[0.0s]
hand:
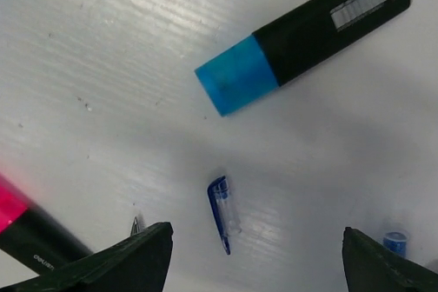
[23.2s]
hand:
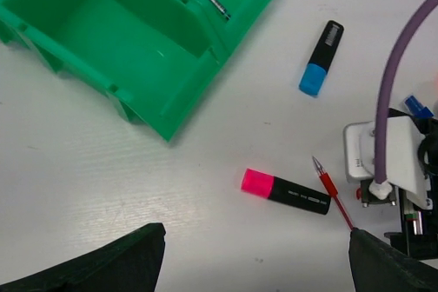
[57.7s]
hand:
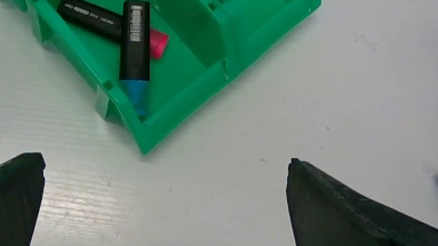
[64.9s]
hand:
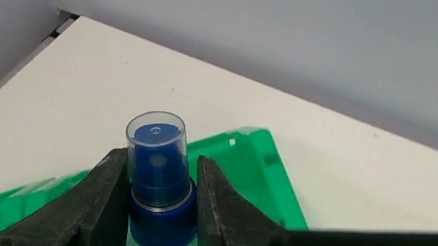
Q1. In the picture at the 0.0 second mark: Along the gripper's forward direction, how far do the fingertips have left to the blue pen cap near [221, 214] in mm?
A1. 37

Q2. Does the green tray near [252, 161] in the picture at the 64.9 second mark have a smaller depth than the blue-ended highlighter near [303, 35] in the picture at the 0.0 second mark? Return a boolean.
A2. False

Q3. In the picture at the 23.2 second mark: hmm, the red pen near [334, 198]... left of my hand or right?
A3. right

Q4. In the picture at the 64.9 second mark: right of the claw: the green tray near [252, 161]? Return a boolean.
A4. True

